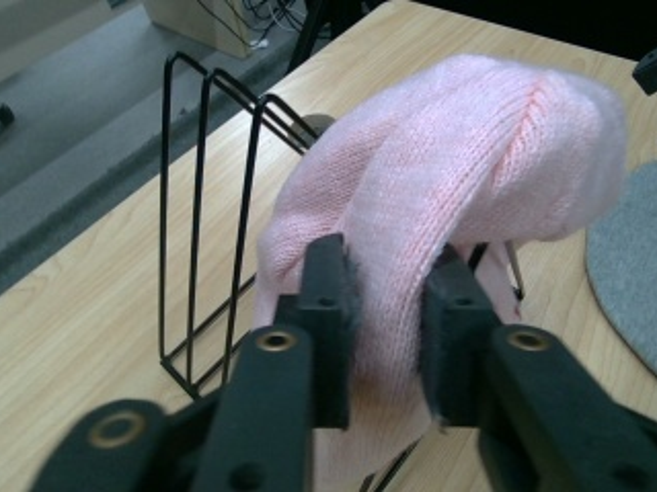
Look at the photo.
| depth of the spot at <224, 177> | 16 in. |
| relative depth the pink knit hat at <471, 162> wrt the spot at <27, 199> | -46 in. |
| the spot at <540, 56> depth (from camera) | 18 in. |
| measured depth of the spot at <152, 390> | 11 in. |
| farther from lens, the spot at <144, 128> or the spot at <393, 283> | The spot at <144, 128>. |
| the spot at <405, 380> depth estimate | 4 in. |
